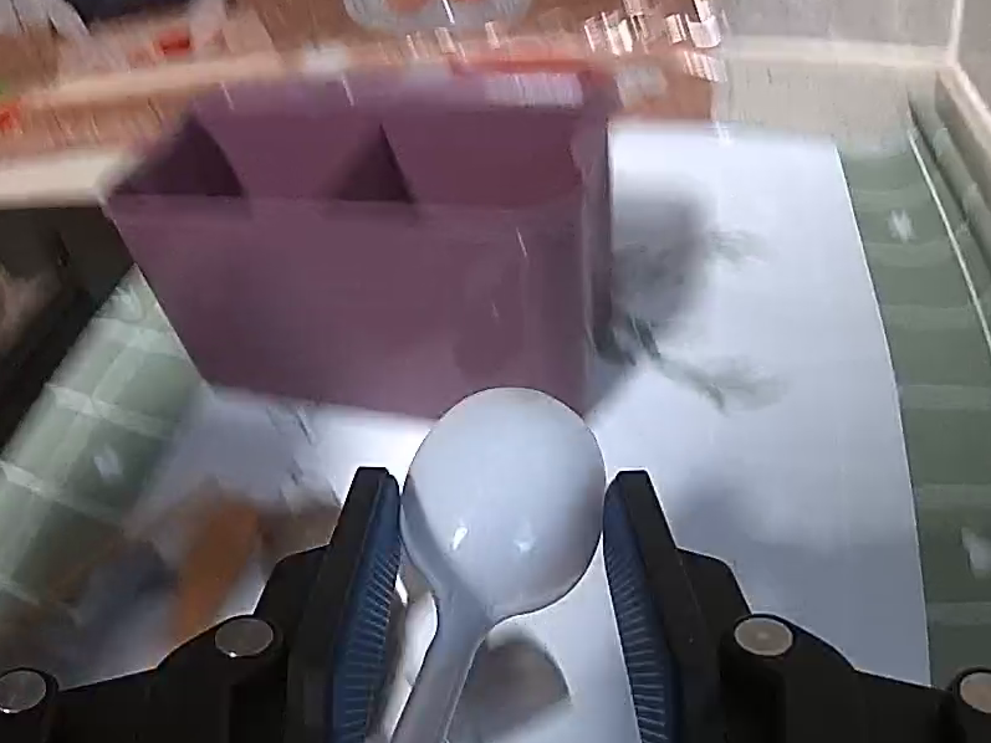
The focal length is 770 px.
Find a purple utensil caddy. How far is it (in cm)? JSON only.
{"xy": [404, 240], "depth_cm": 23.4}
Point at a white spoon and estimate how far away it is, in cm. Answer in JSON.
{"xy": [501, 497], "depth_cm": 12.1}
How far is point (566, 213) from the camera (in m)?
0.22
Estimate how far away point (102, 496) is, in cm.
28.8
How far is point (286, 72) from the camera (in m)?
0.49
